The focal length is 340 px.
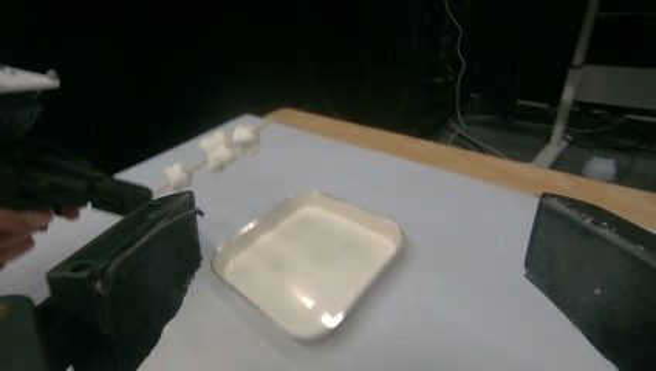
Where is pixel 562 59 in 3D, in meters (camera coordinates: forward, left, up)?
(1.440, -1.015, 0.543)

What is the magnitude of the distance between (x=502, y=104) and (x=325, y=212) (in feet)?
5.33

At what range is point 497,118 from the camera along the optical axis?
189.2 cm

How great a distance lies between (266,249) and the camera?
0.35m

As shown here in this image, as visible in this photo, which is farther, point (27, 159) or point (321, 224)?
point (321, 224)

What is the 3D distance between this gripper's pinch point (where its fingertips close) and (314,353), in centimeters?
18.7

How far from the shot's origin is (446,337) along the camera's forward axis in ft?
0.82

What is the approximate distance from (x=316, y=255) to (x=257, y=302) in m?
0.07

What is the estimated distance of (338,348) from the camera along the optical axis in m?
0.26

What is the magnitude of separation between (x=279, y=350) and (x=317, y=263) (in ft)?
0.29

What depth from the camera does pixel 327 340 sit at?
0.857ft

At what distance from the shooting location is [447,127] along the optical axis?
187.0 cm

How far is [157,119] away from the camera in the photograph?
1.06 meters

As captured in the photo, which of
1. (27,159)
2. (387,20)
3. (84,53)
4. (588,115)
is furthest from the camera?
(588,115)

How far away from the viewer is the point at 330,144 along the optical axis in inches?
21.24

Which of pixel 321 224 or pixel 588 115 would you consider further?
pixel 588 115

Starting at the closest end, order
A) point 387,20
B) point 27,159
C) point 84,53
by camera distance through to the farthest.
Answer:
point 27,159
point 84,53
point 387,20

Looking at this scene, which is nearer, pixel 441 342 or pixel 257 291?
pixel 441 342

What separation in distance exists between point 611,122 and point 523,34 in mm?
658

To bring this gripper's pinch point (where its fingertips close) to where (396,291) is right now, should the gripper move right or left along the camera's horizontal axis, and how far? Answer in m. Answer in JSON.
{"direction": "right", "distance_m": 0.051}

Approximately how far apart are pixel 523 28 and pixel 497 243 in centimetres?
151.9

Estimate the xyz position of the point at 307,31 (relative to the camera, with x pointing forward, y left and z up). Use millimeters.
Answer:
(1577, 95, 722)

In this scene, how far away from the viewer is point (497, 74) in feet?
5.42

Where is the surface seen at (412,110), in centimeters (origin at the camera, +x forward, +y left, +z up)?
(164.7, -41.6, 36.6)

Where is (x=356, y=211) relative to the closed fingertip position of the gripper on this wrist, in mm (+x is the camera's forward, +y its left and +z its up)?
(252, -23, -21)

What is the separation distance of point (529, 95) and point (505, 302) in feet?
5.43

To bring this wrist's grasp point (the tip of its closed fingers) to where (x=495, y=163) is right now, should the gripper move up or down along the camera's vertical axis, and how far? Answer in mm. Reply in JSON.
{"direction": "up", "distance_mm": 37}
